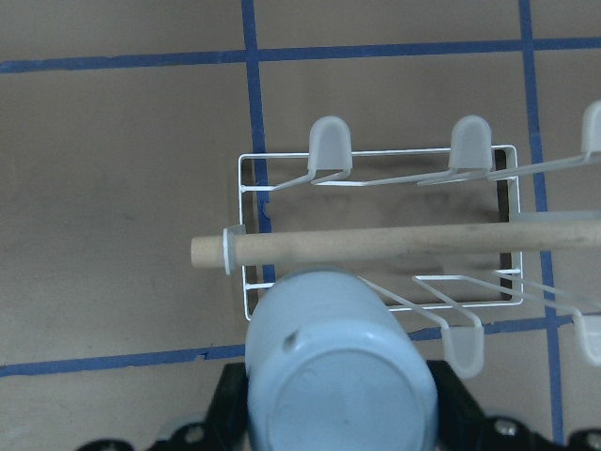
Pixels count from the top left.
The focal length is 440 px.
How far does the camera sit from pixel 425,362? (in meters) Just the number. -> 0.145
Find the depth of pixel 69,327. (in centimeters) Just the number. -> 34.6
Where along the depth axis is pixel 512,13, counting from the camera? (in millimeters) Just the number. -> 372
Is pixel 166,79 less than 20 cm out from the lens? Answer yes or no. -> no
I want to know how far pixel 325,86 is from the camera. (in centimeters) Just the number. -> 36.0
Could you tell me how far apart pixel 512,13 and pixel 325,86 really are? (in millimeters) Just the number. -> 175
